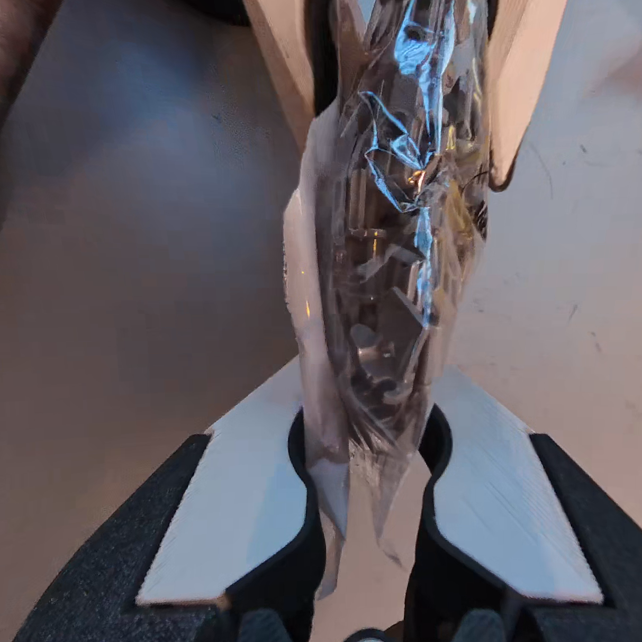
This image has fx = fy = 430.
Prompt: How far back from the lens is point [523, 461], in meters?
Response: 0.078 m

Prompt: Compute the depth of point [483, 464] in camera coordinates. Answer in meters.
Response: 0.078 m

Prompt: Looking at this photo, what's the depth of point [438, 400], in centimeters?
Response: 10.0 cm

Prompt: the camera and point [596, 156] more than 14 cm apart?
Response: yes

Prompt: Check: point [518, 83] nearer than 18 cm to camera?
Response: yes

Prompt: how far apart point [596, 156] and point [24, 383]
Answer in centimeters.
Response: 29.0 cm

